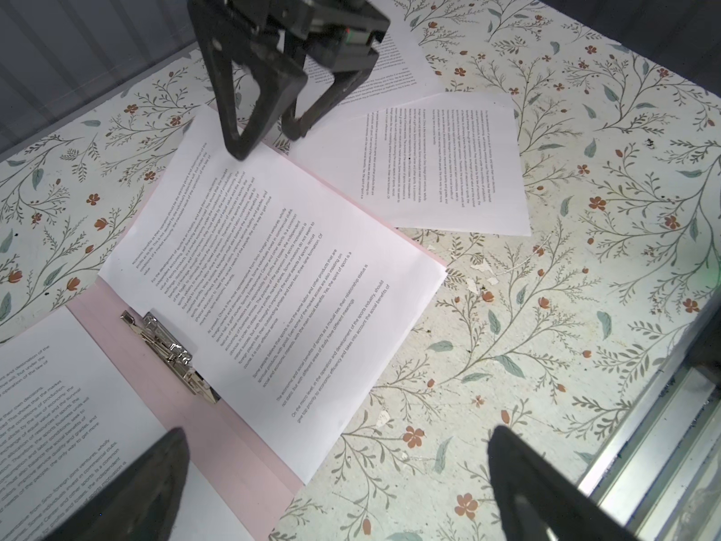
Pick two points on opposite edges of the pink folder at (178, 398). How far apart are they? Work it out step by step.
Real size ≈ 30.0 cm
Edge pixels: (84, 292), (282, 515)
Apparent size = √((282 - 84)² + (515 - 292)²) = 298 px
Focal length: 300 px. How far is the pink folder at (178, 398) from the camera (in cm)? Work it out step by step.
Depth = focal length × real size / apparent size = 300 × 30.0 / 298 = 30.2 cm
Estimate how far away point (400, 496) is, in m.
0.264
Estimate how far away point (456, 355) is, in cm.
30.4
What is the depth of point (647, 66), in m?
0.431
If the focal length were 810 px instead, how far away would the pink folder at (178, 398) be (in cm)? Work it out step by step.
Depth = focal length × real size / apparent size = 810 × 30.0 / 298 = 81.5 cm
